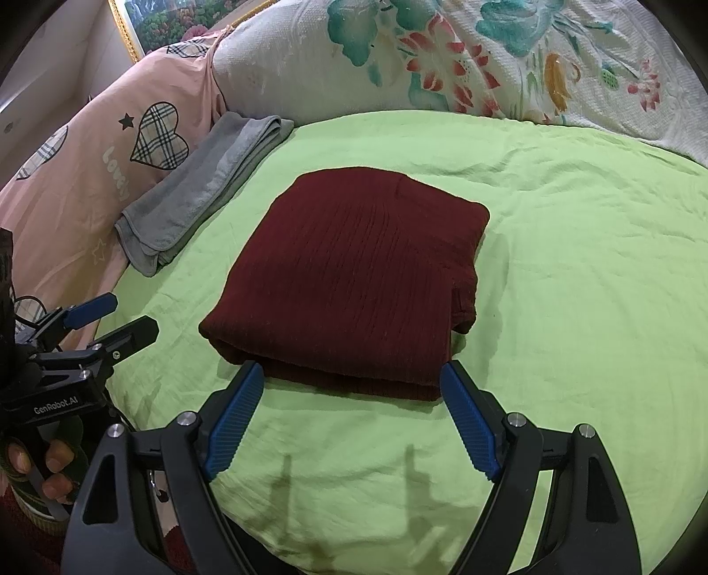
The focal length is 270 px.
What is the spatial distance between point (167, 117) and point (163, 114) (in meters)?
0.02

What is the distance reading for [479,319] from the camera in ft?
0.73

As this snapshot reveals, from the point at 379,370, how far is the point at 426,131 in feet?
1.42

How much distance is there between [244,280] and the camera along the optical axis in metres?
0.23

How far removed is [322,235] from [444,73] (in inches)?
17.38

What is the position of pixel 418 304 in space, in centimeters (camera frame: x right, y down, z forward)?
(5.0, 1.0, 19.4)

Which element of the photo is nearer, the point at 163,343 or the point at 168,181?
the point at 163,343

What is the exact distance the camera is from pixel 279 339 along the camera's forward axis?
19.8cm

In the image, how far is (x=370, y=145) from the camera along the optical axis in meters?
0.44

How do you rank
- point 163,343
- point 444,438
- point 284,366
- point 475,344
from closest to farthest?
1. point 444,438
2. point 475,344
3. point 284,366
4. point 163,343

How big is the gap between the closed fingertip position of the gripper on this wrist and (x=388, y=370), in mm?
59

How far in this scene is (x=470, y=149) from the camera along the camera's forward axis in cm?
36.1

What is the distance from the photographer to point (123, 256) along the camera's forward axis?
488 mm

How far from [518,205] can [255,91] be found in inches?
26.66

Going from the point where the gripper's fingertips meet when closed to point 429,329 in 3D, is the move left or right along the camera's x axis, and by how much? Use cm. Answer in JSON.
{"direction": "right", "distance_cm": 5.4}

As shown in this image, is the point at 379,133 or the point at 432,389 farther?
the point at 379,133

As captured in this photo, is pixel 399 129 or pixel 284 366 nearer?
pixel 284 366

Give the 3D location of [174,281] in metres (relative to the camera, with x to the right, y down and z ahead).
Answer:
(-0.304, -0.016, 0.398)

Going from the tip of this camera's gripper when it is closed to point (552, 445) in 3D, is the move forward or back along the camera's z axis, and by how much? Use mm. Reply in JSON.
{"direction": "back", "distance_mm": 71}

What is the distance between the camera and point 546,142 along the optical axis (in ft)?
1.03

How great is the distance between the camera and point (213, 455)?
0.209 feet

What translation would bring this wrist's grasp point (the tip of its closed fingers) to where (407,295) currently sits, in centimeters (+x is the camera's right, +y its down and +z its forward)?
(4.1, -3.3, 7.0)

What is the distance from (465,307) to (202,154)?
739mm

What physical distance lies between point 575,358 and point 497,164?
29.9 centimetres

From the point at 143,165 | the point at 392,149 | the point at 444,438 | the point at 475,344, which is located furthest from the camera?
the point at 143,165

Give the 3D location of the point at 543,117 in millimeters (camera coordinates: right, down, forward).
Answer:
(371, -334, 341)

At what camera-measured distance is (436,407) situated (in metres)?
0.19
